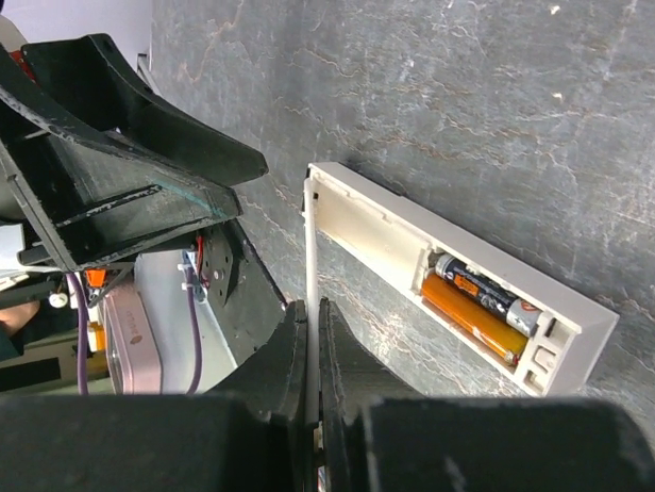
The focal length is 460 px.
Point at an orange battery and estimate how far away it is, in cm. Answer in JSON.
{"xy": [504, 340], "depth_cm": 14.5}
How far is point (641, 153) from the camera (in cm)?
12.6
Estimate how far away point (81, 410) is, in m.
0.034
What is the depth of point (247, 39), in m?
0.332
